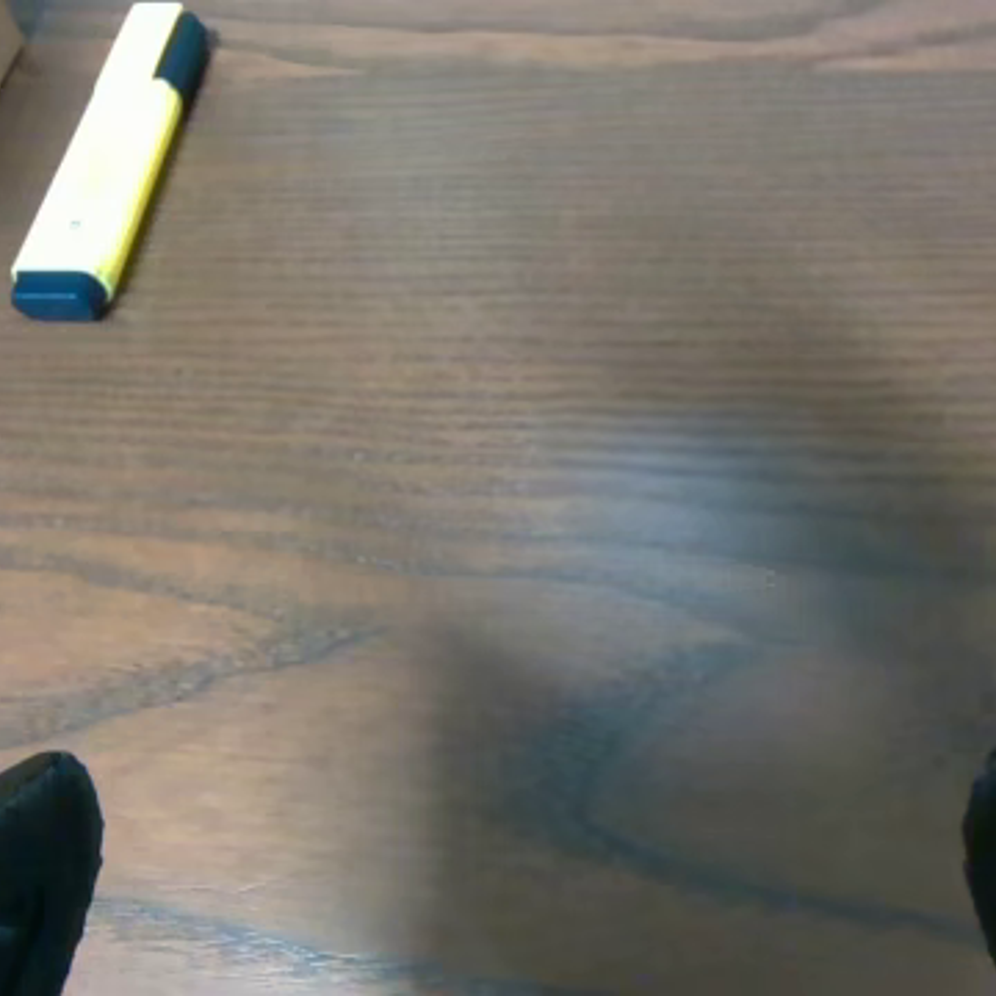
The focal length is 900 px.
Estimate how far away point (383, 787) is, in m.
0.179
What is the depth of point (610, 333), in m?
0.226
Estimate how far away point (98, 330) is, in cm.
23.8
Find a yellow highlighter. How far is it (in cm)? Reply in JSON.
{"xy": [112, 161], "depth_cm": 25.2}
